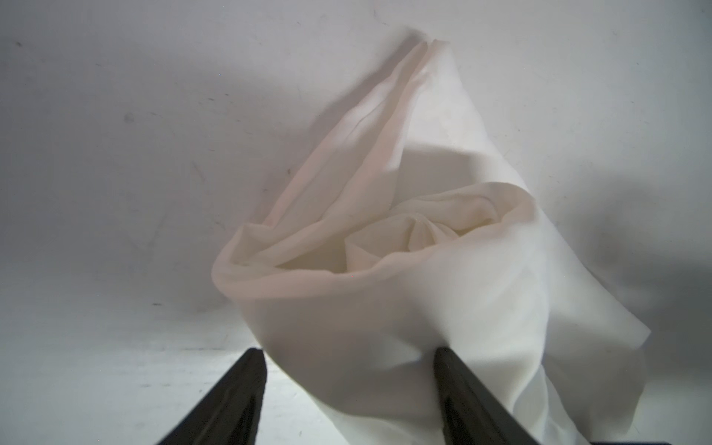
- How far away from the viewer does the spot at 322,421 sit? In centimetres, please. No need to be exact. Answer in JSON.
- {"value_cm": 14}
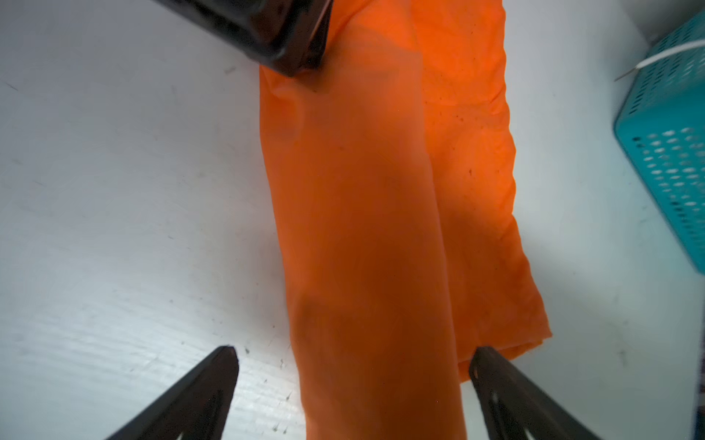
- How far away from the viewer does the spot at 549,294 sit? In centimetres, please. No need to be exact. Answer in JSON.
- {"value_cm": 25}
